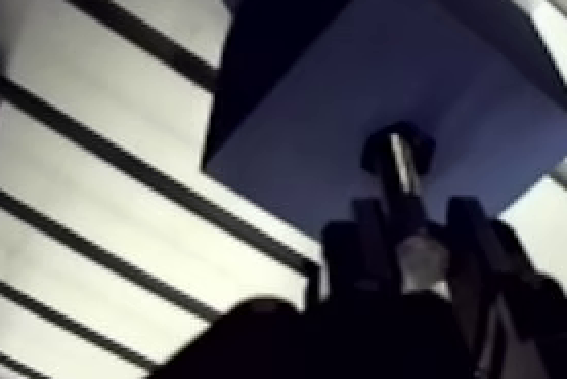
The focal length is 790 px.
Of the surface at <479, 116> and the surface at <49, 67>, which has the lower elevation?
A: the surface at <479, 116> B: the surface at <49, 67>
B

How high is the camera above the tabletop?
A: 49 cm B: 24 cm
B

